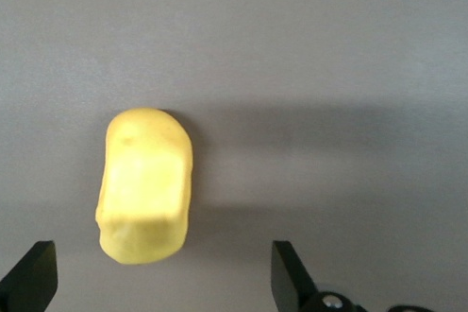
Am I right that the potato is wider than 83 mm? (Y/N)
N
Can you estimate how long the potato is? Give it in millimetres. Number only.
82
